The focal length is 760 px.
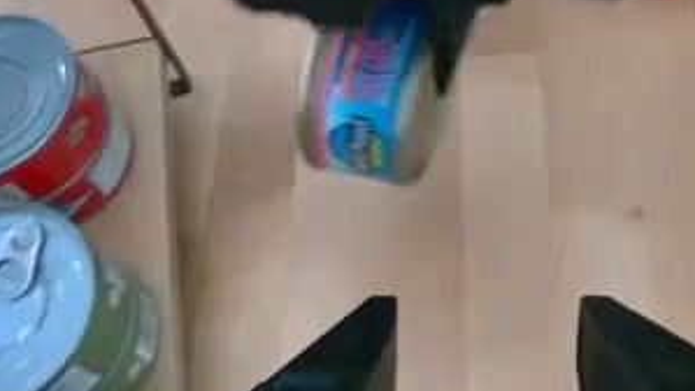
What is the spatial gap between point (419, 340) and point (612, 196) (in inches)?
5.00

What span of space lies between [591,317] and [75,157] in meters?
0.29

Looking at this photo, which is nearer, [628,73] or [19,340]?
[19,340]

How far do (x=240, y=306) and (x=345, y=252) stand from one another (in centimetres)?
6.0

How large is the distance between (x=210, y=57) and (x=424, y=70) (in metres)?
0.21

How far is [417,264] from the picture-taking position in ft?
1.27

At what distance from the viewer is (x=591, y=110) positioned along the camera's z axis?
1.350 ft

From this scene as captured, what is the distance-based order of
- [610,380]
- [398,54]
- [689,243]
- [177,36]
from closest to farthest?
1. [610,380]
2. [398,54]
3. [689,243]
4. [177,36]

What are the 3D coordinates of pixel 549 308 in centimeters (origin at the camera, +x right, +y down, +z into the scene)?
(10.1, 5.6, 36.8)

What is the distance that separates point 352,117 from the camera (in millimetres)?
284

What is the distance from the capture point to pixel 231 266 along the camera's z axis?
40.3 centimetres

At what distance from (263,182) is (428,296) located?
113 millimetres

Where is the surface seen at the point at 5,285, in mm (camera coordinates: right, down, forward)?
(-132, 35, 301)

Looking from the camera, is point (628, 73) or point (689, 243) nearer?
point (689, 243)

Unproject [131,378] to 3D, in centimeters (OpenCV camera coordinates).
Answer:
(-8.9, 7.6, 32.0)

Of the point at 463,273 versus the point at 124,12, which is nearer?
the point at 463,273

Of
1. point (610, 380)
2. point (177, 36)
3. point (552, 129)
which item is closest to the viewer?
point (610, 380)

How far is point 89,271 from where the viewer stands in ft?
0.97

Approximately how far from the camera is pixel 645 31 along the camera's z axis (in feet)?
1.41

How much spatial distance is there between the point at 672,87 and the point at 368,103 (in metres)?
0.22

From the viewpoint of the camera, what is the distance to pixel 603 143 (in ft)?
1.32

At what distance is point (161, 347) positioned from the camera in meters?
0.34

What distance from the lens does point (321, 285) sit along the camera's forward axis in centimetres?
39.2
